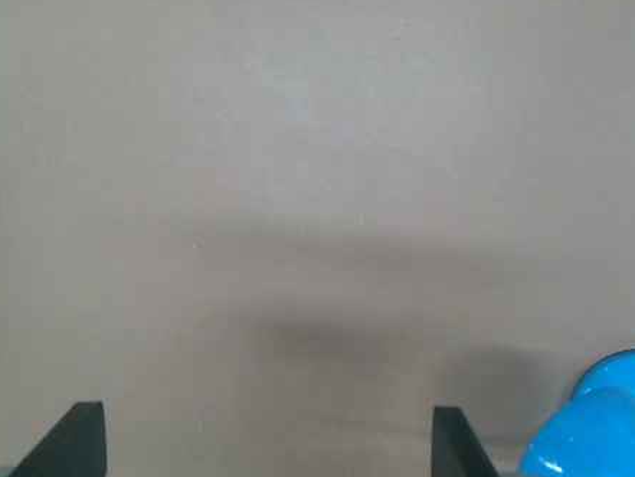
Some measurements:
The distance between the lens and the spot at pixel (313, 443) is 59 centimeters.
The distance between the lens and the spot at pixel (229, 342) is 58 centimeters.
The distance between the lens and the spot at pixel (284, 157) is 55 centimeters.
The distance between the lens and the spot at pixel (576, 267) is 56 centimeters.
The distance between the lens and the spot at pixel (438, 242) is 56 centimeters.
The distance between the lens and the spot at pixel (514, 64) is 53 centimeters.
